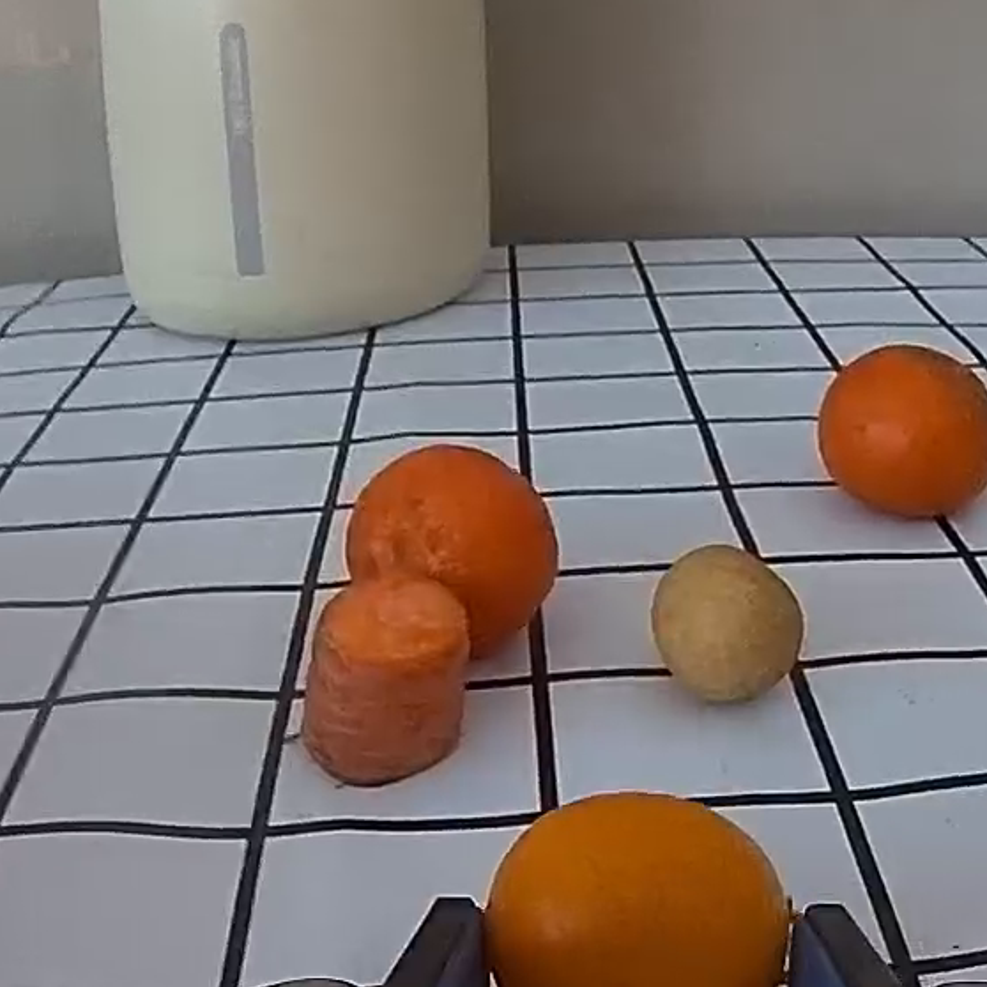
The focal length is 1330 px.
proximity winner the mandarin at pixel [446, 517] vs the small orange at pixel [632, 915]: the small orange
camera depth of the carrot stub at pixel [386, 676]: 8 inches
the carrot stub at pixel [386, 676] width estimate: 1 inch
